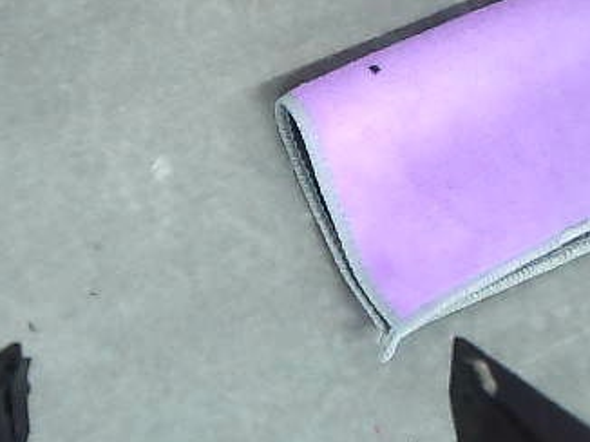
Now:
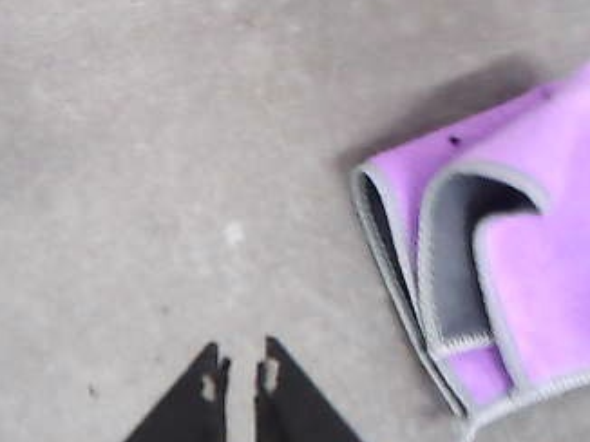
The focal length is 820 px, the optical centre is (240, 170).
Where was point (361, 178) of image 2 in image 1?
[282, 110]
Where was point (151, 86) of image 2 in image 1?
[69, 24]
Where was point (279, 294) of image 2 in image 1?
[207, 224]
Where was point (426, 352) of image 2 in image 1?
[350, 273]
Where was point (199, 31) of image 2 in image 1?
out of view
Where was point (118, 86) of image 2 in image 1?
[36, 26]
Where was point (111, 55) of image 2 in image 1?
out of view
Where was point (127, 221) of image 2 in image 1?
[54, 162]
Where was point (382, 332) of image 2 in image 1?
[308, 254]
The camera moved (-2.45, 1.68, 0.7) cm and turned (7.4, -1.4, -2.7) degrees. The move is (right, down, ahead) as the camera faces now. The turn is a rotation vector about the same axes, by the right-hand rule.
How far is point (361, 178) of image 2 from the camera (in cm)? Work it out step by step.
Same point in image 1: (282, 110)
Lens distortion: small
With the camera's turn undone = (282, 110) rotated by (-7.4, 1.4, 2.7) degrees = (302, 219)
Disparity in x = 302 - 361 = -59 px
Pixels from centre = 302 - 240 = 62 px
Depth = (focal length * move right - pixels from centre * move ahead) / disparity = (820 * (-2.45) - 62 * 0.7) / (-59) = (-2009 - 43.4) / (-59) = -2052.4 / (-59) = 34.8 cm
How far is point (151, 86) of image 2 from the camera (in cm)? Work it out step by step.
Same point in image 1: (69, 24)
Lens distortion: small
With the camera's turn undone = (69, 24) rotated by (-7.4, 1.4, 2.7) degrees = (97, 125)
Disparity in x = 97 - 151 = -54 px
Pixels from centre = 97 - 240 = -143 px
Depth = (focal length * move right - pixels from centre * move ahead) / disparity = (820 * (-2.45) - (-143) * 0.7) / (-54) = (-2009 - (-100.1)) / (-54) = -1908.9 / (-54) = 35.4 cm
